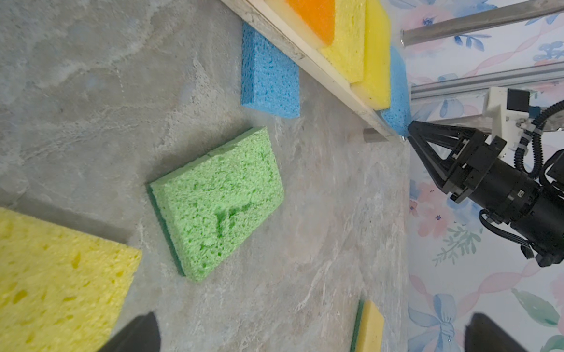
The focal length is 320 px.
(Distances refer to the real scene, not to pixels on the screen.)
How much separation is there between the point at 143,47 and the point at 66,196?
0.326 ft

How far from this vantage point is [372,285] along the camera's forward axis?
0.557 metres

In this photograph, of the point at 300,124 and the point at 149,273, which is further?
the point at 300,124

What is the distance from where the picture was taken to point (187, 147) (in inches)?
9.85

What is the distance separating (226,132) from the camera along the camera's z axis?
0.282m

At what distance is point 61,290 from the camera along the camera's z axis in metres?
0.172

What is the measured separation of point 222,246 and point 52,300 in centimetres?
10.5

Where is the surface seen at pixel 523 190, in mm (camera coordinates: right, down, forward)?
(270, 15, 340)

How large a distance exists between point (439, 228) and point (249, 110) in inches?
26.90

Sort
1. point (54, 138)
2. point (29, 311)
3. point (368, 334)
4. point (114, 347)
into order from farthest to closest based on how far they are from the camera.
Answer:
point (368, 334) > point (54, 138) > point (29, 311) > point (114, 347)

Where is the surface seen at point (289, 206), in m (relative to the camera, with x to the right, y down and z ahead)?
(0.009, 0.030, 0.356)

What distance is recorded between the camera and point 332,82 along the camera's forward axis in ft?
1.029

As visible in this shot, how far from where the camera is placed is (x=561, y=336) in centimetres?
62.5

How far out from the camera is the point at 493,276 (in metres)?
0.715

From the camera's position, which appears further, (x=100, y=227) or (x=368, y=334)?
(x=368, y=334)

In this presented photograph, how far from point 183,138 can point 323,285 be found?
0.263 m

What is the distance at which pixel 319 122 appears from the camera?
1.366 feet

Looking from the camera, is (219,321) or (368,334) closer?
(219,321)

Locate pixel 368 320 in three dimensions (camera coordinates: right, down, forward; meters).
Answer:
(0.129, 0.197, 0.485)

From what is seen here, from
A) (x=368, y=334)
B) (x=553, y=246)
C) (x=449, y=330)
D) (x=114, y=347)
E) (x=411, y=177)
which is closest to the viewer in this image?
(x=114, y=347)

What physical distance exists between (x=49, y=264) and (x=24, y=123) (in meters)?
0.066

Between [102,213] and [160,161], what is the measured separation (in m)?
0.047

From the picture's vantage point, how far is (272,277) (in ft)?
1.088
